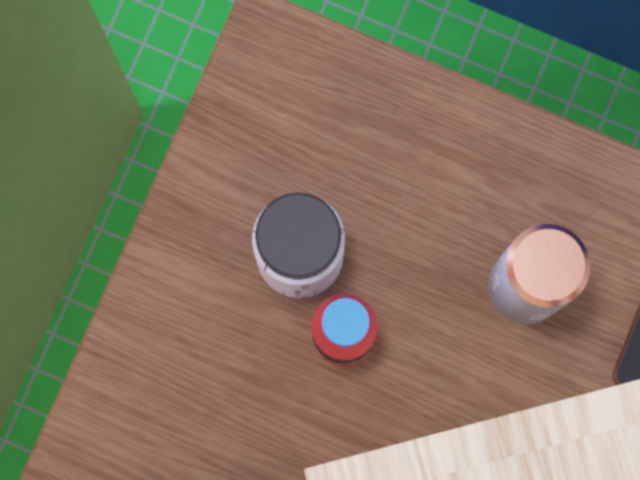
Prompt: Compute the depth of the jar near (299, 244) in camera coordinates. I need it in centimeters. Number only.
Response: 115.7

Prompt: Compute the depth of the can near (539, 274) in camera coordinates. I need it in centimeters. Number only.
Response: 113.3

Prompt: Compute the depth of the bottle near (344, 329) in camera coordinates. I need it in centimeters. Number only.
Response: 115.9

Prompt: Compute the depth of the spot at pixel (298, 268) in camera coordinates. I need it in centimeters. Number only.
Response: 115.5

Prompt: Compute the depth of the spot at pixel (519, 298) in camera coordinates. I need it in centimeters. Number only.
Response: 114.4

Prompt: Compute the depth of the spot at pixel (496, 297) in camera coordinates. I need it in centimeters. Number only.
Response: 122.5

Prompt: Camera distance of the spot at pixel (558, 394)? I need it in centimeters. Number only.
Response: 125.6

Prompt: Tell me the distance from the camera to the spot at pixel (60, 379). I need it in centimeters. Number only.
Response: 211.6

